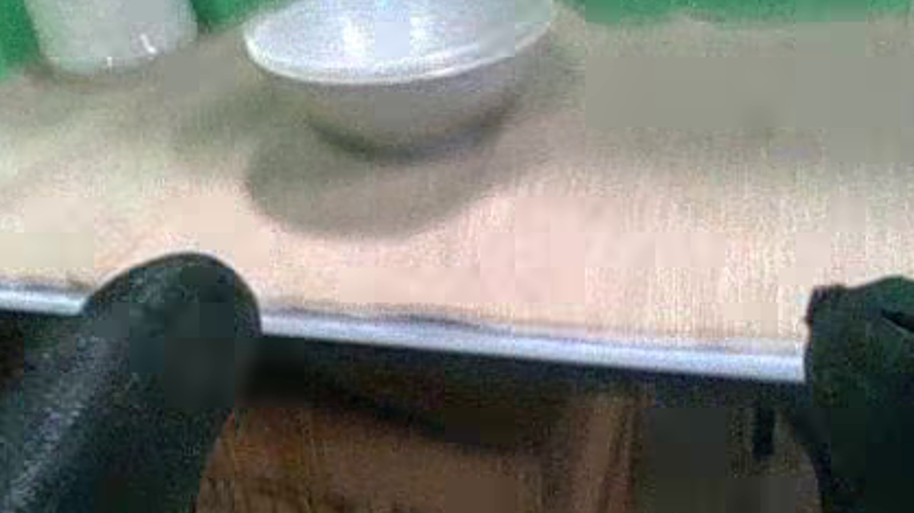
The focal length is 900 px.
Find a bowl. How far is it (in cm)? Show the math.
Position in the image: (424, 73)
Edges: (282, 86), (551, 25)
Apparent span = sqrt((551 - 282)^2 + (86 - 25)^2) = 276 px
Real span ≈ 13.4 cm
Depth = focal length * real span / apparent span = 900 * 13.4 / 276 = 43.7 cm
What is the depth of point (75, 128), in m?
0.54
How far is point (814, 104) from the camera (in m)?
0.47
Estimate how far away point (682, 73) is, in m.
0.52
